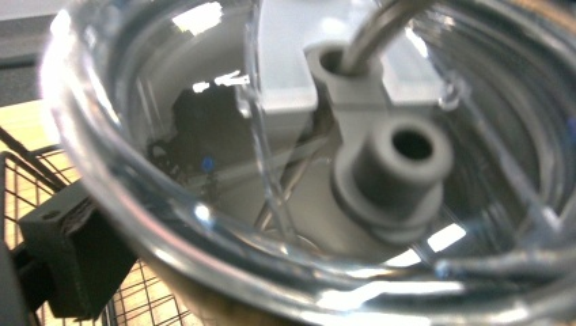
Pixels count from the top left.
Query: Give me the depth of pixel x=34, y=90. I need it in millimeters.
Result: roughly 1108 millimeters
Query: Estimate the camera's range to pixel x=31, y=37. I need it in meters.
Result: roughly 1.263 meters
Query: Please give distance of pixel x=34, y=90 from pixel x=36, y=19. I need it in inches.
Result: roughly 16.4 inches
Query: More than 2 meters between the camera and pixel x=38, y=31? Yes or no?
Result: no
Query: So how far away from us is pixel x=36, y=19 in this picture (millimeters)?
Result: roughly 1281 millimeters
